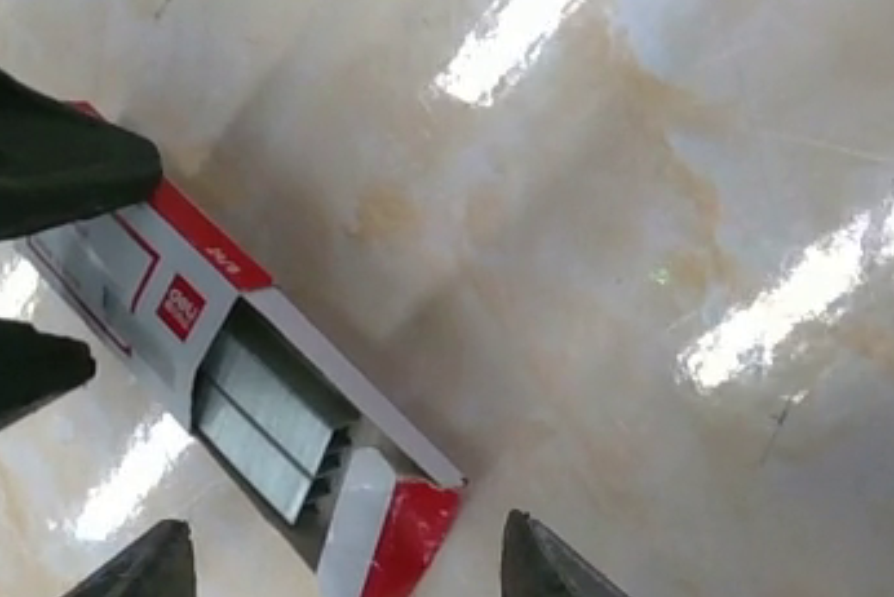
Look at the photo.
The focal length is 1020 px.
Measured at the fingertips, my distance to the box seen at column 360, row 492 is 32 mm.
